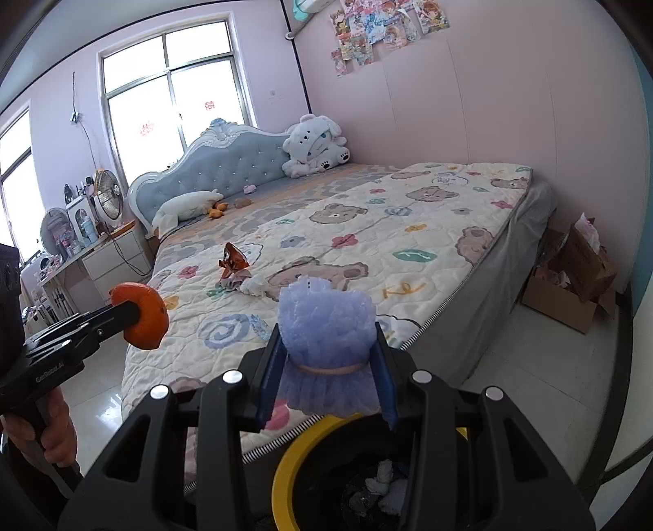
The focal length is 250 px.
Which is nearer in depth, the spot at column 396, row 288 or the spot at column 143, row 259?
The spot at column 396, row 288 is closer.

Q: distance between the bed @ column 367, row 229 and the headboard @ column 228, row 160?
Best guess: 187.2 centimeters.

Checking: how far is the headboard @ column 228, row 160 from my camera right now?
Somewhere near 205.6 centimeters.

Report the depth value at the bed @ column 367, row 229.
76.9 centimeters.

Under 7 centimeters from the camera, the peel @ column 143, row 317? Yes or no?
No.

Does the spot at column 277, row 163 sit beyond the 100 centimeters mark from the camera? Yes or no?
Yes.

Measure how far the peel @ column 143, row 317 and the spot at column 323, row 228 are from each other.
72.7 centimeters or so.

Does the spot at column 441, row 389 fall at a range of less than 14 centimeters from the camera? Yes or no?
Yes.

